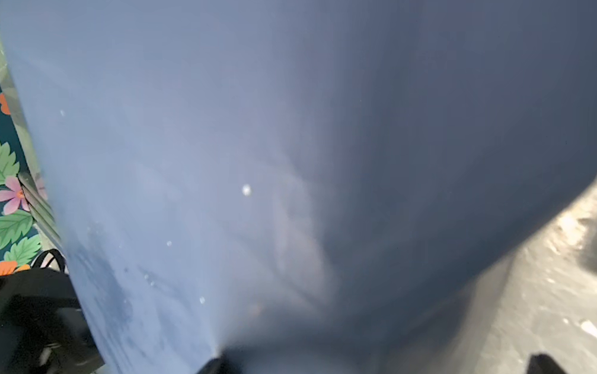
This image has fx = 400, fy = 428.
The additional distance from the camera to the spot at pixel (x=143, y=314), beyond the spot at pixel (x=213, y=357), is 3.0 cm.
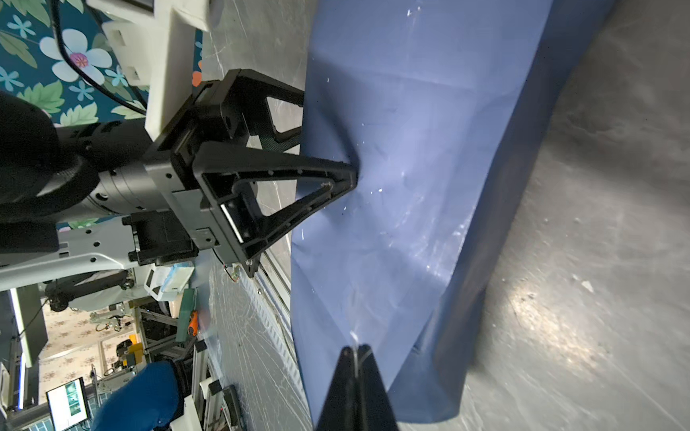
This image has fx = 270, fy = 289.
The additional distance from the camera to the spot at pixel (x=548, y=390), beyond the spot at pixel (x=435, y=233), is 4.8 cm.
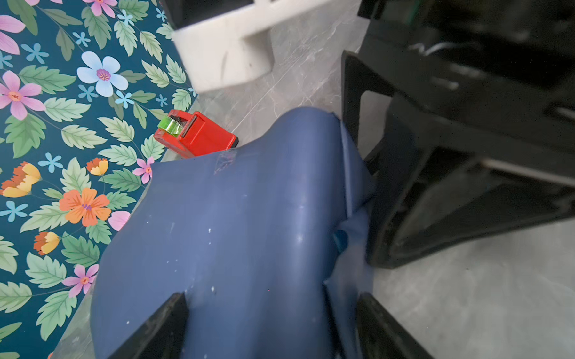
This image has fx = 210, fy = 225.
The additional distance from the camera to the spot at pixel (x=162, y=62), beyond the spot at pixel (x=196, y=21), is 48.7 cm.
